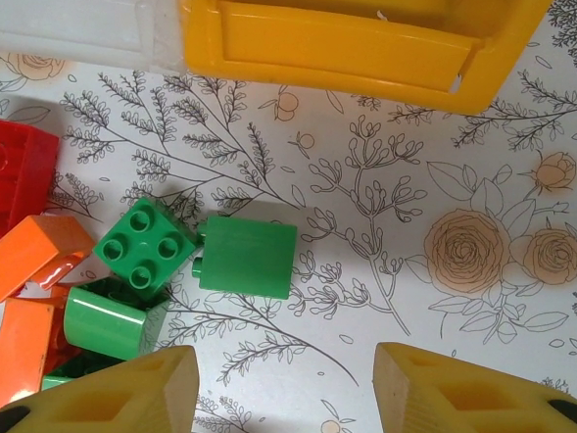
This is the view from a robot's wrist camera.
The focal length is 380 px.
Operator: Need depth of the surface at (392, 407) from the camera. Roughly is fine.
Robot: 8 centimeters
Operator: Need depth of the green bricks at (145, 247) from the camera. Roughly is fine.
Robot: 16 centimeters
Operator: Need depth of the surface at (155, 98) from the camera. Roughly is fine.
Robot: 18 centimeters
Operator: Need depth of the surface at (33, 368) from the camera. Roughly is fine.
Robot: 14 centimeters
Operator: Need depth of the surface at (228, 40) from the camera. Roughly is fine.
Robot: 14 centimeters
